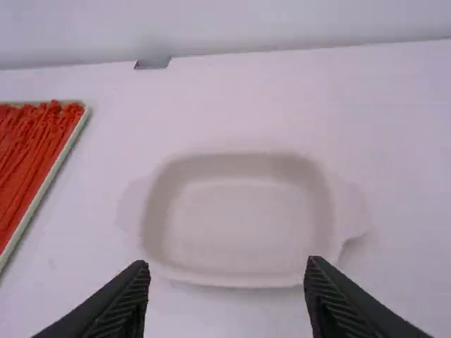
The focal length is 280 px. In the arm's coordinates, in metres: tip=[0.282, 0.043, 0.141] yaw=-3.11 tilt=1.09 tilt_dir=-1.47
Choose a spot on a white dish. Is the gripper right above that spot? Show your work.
White dish: at (239, 219)
Spot straight below the gripper: (257, 333)
Offset right in the image ≈ -0.013 m
Offset up in the image ≈ 0.108 m
Image right, in the arm's axes = (cos(yaw), sin(yaw)) = (cos(-3.11), sin(-3.11)) = (-1.000, -0.032)
Image up, in the arm's axes = (-sin(yaw), cos(yaw)) = (0.032, -1.000)
Move = offset right × image right + offset up × image up = -0.013 × (-1.000, -0.032) + 0.108 × (0.032, -1.000) = (0.016, -0.108) m
Target = tip + move = (0.282, 0.043) + (0.016, -0.108) = (0.298, -0.065) m
Length of the move = √(0.016² + (-0.108)²) = 0.109 m
Lined up (within 0.02 m)? 0.109 ≥ 0.02, so no
